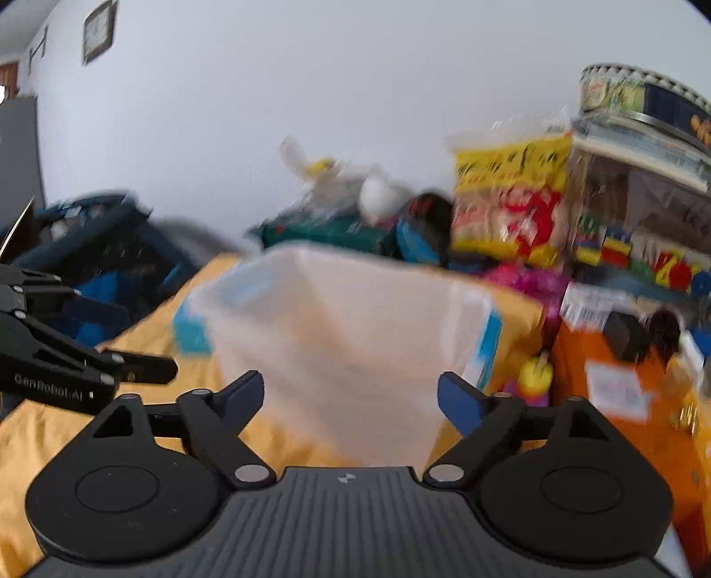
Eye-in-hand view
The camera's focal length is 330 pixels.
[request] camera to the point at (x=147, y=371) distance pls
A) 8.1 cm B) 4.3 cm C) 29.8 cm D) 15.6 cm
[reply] D
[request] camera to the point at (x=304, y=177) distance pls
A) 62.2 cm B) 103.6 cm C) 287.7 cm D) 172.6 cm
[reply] A
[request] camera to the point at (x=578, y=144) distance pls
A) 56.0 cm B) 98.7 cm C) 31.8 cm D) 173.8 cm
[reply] C
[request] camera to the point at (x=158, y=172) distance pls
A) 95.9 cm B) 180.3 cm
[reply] A
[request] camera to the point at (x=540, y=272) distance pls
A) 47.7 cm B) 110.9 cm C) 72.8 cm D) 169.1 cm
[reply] A
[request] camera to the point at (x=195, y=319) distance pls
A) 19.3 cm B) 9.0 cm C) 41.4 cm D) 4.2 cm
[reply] C
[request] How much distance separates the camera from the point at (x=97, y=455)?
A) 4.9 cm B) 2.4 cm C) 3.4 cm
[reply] A
